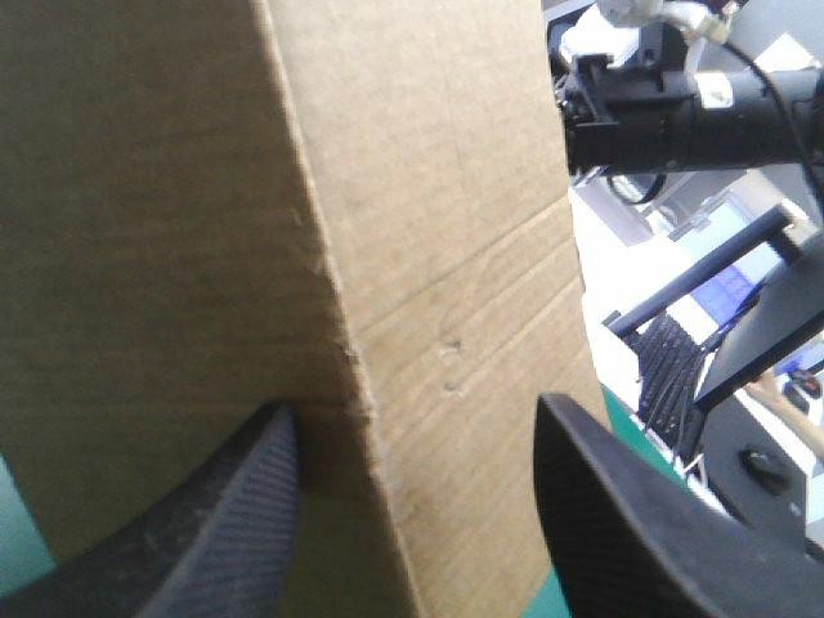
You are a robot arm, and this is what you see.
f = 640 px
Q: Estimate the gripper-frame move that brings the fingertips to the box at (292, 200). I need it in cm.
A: left 2.0, up 4.7, forward 0.0
